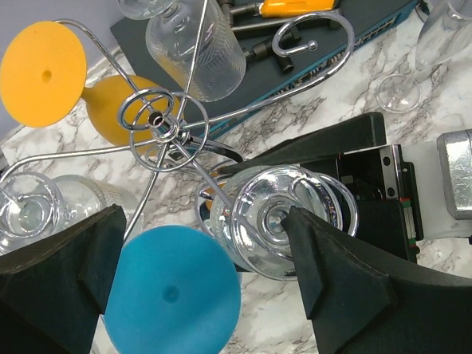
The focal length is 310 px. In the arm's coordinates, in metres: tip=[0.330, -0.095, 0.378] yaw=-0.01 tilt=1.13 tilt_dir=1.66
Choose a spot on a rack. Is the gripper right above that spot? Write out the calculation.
Rack: pixel (170, 131)
Going straight down, the gripper lands at: (260, 242)
Error right in the image ≈ -0.033 m
Error up in the image ≈ 0.058 m
Image right, in the arm's axes = (cos(yaw), sin(yaw)) = (cos(-0.01), sin(-0.01)) = (1.000, -0.010)
Image up, in the arm's axes = (-sin(yaw), cos(yaw)) = (0.010, 1.000)
Move = error right · image right + error up · image up = -0.033 · (1.000, -0.010) + 0.058 · (0.010, 1.000) = (-0.032, 0.058) m
Goal = tip + move = (0.330, -0.095) + (-0.032, 0.058) = (0.298, -0.037) m
Length of the move = √((-0.032)² + 0.058²) = 0.066 m
Lined up (within 0.02 m)? 0.066 ≥ 0.02, so no
